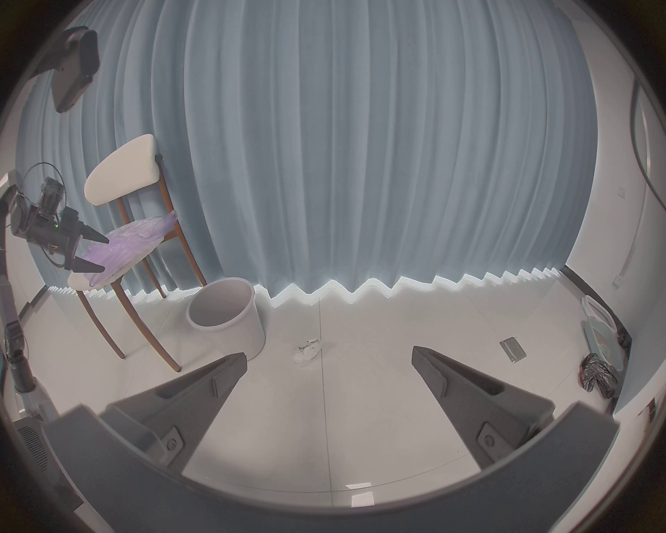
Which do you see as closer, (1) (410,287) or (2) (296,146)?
(2) (296,146)

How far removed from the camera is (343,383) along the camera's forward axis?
1.711 ft

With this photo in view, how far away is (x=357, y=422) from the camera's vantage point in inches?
16.33

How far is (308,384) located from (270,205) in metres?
0.629

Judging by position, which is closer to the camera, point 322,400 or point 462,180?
point 322,400

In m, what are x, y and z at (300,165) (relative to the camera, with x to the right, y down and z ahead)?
(-0.098, -0.316, 0.508)

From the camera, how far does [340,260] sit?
2.556 feet

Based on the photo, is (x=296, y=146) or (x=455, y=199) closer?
(x=296, y=146)

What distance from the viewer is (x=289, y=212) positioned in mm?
643

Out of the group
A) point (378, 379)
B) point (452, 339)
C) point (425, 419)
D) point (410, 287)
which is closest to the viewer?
point (425, 419)

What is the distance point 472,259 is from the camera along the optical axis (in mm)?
787

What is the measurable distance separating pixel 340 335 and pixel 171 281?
1.003 meters

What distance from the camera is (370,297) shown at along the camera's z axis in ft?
2.770

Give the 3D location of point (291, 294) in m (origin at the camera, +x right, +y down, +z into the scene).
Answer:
(-0.201, 0.131, 0.869)

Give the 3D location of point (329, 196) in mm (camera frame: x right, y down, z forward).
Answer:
(-9, -255, 628)

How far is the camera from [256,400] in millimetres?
459

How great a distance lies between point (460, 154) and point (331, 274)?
2.431ft

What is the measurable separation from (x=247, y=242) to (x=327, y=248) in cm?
34.2

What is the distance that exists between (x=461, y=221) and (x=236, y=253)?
39.27 inches

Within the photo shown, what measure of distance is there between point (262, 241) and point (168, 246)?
1.822 feet

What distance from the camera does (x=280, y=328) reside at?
70.3 cm

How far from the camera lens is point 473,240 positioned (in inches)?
28.05

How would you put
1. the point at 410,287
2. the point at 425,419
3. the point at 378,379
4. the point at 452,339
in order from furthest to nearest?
the point at 410,287
the point at 452,339
the point at 378,379
the point at 425,419
